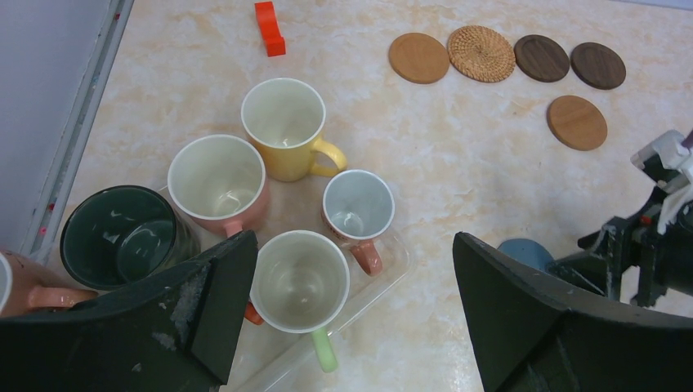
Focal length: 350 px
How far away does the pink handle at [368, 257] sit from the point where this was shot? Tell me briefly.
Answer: The depth is 33.1 centimeters.
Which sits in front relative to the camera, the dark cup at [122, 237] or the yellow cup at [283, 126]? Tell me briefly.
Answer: It's the dark cup.
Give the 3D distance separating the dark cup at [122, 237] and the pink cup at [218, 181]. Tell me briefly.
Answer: They're about 10.8 centimeters apart.
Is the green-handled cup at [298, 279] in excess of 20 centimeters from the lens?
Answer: Yes
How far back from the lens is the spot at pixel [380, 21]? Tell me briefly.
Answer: Somewhere near 53.6 centimeters.
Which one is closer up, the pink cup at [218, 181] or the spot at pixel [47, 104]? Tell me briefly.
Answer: Closer: the pink cup at [218, 181]
